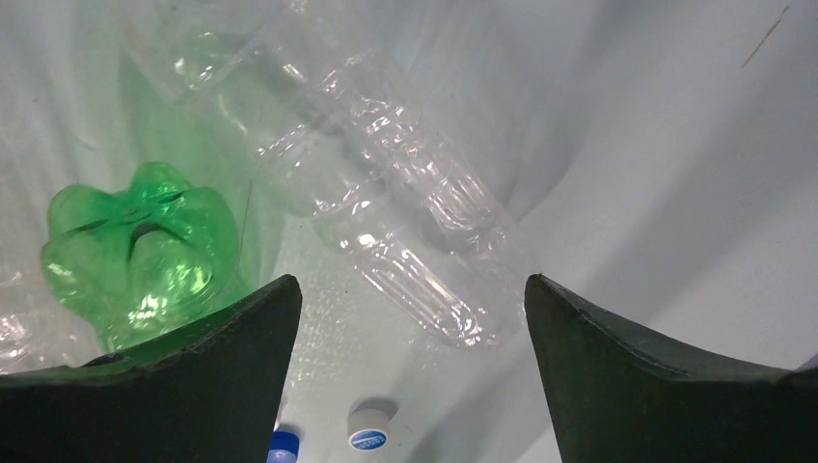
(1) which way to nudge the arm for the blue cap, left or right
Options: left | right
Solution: left
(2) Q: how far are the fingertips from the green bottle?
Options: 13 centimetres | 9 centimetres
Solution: 9 centimetres
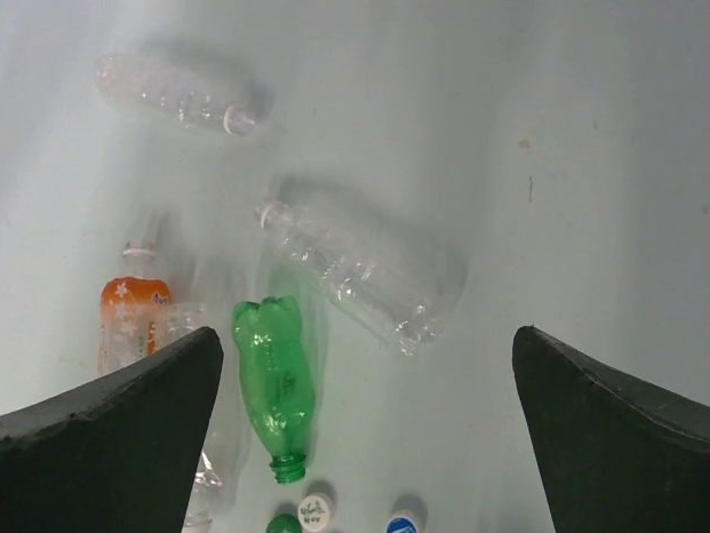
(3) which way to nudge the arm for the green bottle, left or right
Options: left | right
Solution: left
